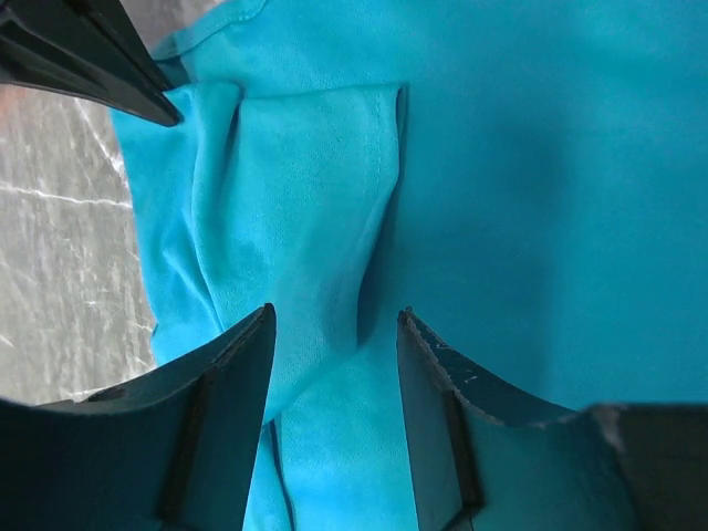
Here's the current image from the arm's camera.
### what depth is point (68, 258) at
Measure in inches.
Roughly 13.3 inches

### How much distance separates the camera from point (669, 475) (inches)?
Roughly 1.2 inches

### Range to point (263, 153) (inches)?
Roughly 8.0 inches

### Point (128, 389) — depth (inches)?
Roughly 3.1 inches

